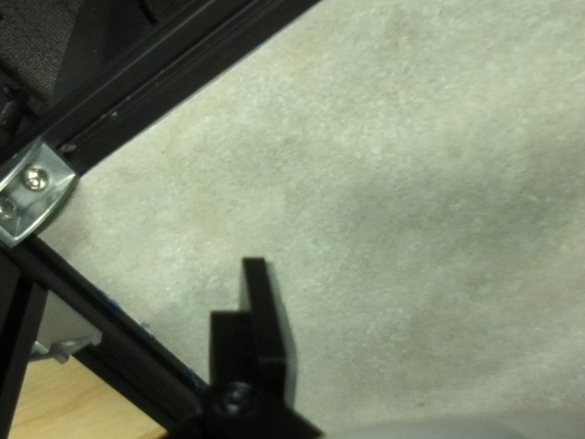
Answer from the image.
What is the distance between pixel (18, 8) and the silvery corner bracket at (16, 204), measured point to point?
Estimated: 98.4 cm.

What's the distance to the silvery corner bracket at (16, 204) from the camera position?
I'd estimate 21.4 cm.

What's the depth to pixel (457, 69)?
The depth is 22.4 cm.

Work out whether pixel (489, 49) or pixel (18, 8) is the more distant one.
Pixel (18, 8) is farther.

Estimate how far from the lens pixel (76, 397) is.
It's roughly 28.7 cm from the lens.

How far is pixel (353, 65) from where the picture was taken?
Around 21.8 cm.

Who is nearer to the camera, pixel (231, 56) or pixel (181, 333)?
That's pixel (231, 56).

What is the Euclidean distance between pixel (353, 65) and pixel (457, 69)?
Best guess: 3.3 cm.

